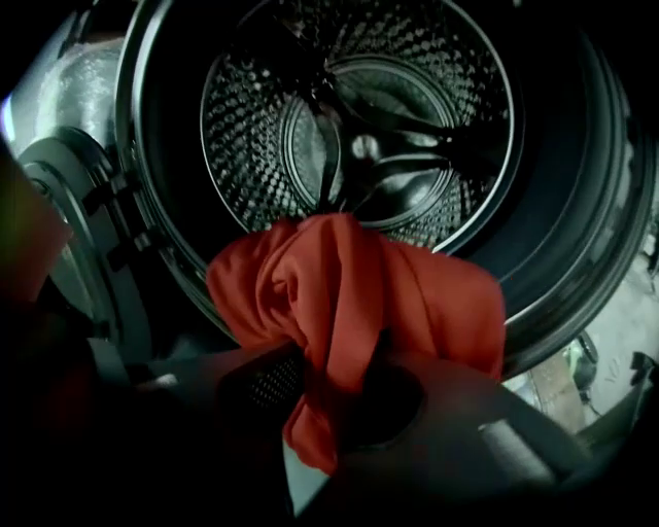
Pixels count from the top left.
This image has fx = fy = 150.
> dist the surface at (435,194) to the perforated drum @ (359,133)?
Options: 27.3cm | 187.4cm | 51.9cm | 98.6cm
27.3cm
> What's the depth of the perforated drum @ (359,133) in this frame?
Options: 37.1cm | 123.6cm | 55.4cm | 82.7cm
37.1cm
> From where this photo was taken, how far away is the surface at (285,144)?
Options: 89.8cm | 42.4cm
42.4cm
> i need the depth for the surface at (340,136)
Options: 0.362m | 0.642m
0.362m
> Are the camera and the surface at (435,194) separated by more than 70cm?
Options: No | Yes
No
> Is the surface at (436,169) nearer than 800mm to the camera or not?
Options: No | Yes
Yes
